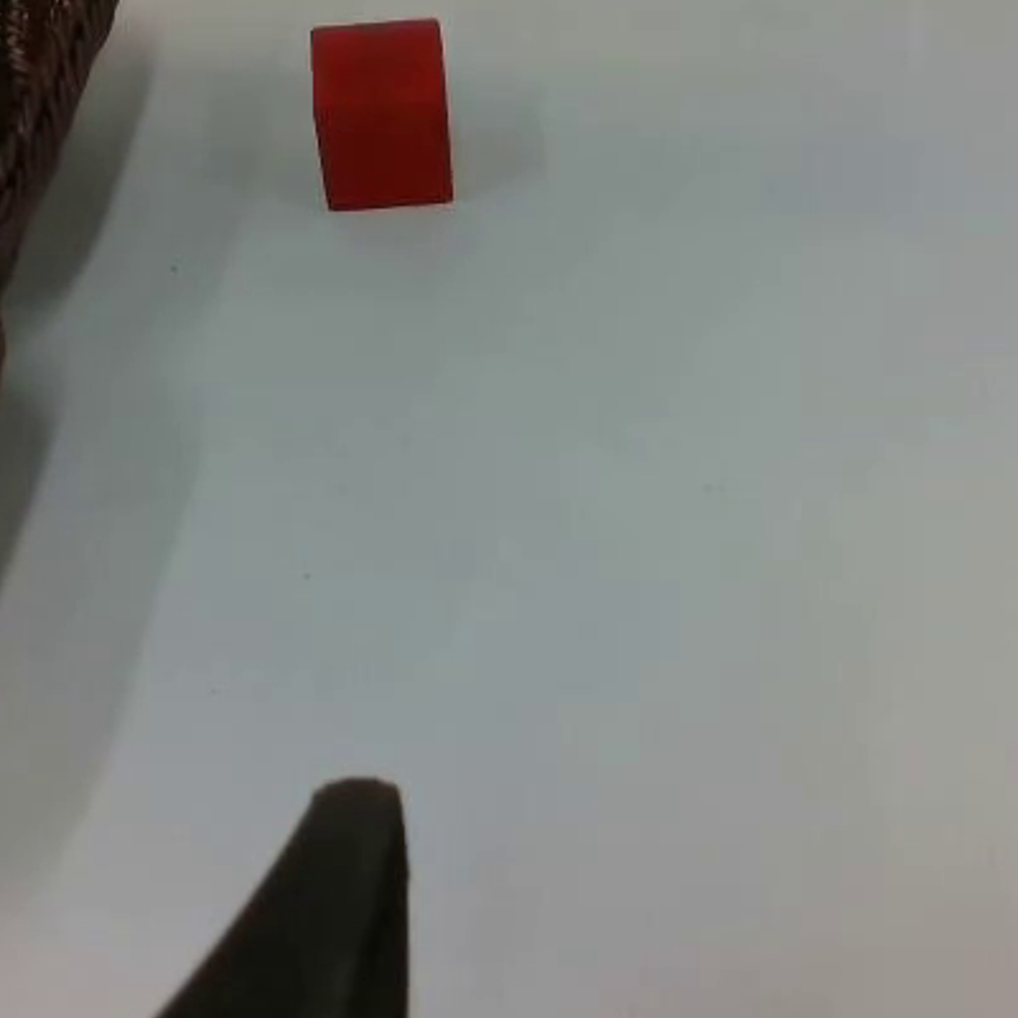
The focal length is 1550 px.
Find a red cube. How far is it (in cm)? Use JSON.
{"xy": [377, 72], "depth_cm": 56.0}
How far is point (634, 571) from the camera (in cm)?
47.2
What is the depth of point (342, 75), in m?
0.560
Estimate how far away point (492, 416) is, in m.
0.516
